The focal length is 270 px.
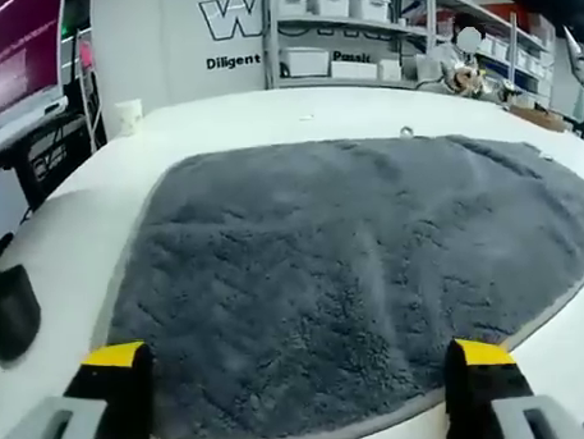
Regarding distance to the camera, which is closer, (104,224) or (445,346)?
(445,346)

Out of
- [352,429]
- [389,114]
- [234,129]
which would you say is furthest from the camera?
[389,114]

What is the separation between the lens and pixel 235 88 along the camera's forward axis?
95.09 inches

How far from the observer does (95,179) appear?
328mm

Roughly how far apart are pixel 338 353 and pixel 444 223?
0.14m

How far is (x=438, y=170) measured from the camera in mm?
266

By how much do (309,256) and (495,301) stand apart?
0.401 ft

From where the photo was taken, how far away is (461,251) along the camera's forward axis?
6.33 inches

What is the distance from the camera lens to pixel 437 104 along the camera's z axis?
80.2cm

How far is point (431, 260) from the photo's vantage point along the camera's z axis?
0.16 m

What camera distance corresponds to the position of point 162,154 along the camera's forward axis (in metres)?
0.38

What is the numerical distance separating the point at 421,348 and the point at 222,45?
9.093 ft

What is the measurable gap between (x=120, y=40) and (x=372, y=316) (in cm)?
279.2

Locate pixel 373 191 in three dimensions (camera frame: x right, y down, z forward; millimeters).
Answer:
(72, -25, 230)

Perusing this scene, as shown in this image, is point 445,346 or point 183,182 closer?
point 445,346

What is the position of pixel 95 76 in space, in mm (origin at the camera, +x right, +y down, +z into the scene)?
(-1743, -1282, 1659)

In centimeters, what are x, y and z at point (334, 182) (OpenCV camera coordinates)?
(3.9, -3.4, 24.5)

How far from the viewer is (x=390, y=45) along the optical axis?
2460 mm

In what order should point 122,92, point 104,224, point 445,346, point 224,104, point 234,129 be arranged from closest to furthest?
point 445,346
point 104,224
point 234,129
point 224,104
point 122,92

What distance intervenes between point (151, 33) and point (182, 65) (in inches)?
18.73

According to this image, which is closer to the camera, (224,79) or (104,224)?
(104,224)

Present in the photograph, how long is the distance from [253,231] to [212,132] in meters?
0.34

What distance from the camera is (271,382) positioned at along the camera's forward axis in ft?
0.33
